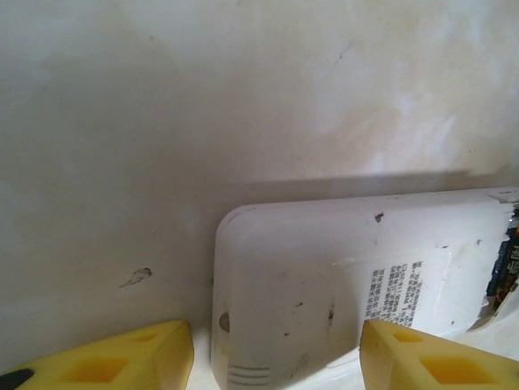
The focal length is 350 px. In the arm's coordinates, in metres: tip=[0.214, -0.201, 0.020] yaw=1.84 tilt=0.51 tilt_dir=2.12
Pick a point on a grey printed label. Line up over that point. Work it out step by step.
Grey printed label: at (393, 294)
Spot straight below the gripper: (274, 335)
Error right in the image ≈ 0.032 m
Error up in the image ≈ 0.009 m
Image right, in the arm's axes = (cos(yaw), sin(yaw)) = (cos(1.84), sin(1.84)) = (-0.266, 0.964)
Image up, in the arm's axes = (-sin(yaw), cos(yaw)) = (-0.964, -0.266)
Move = error right × image right + error up × image up = 0.032 × (-0.266, 0.964) + 0.009 × (-0.964, -0.266) = (-0.017, 0.028) m
New position = tip + move = (0.214, -0.201) + (-0.017, 0.028) = (0.197, -0.173) m
Length of the move = √((-0.017)² + 0.028²) = 0.033 m
Lined up before the move (within 0.02 m)? 0.033 ≥ 0.02, so no
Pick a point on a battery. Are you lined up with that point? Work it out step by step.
Battery: at (511, 254)
Spot straight below the gripper: (274, 335)
Error right in the image ≈ 0.087 m
Error up in the image ≈ 0.009 m
Image right, in the arm's axes = (cos(yaw), sin(yaw)) = (cos(1.84), sin(1.84)) = (-0.266, 0.964)
Image up, in the arm's axes = (-sin(yaw), cos(yaw)) = (-0.964, -0.266)
Move = error right × image right + error up × image up = 0.087 × (-0.266, 0.964) + 0.009 × (-0.964, -0.266) = (-0.032, 0.081) m
New position = tip + move = (0.214, -0.201) + (-0.032, 0.081) = (0.182, -0.120) m
Length of the move = √((-0.032)² + 0.081²) = 0.087 m
Lined up (within 0.02 m)? 0.087 ≥ 0.02, so no
